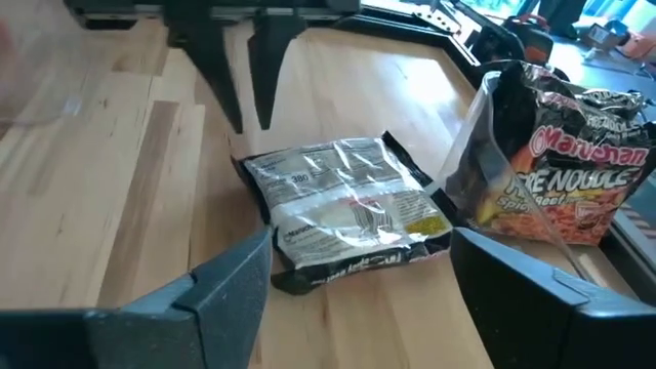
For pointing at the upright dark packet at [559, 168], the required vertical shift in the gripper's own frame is down.
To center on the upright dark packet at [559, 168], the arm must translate right.
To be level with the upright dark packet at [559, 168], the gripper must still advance 14.4cm.
